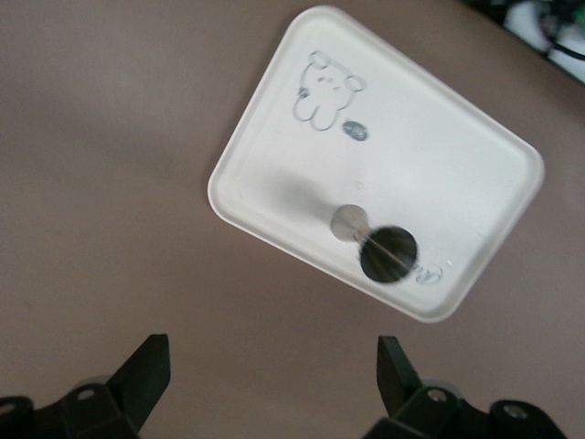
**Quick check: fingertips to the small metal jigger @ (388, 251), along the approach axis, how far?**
103 mm

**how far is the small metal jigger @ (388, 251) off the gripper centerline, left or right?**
right 80 mm

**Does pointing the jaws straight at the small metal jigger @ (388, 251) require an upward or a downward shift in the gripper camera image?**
up

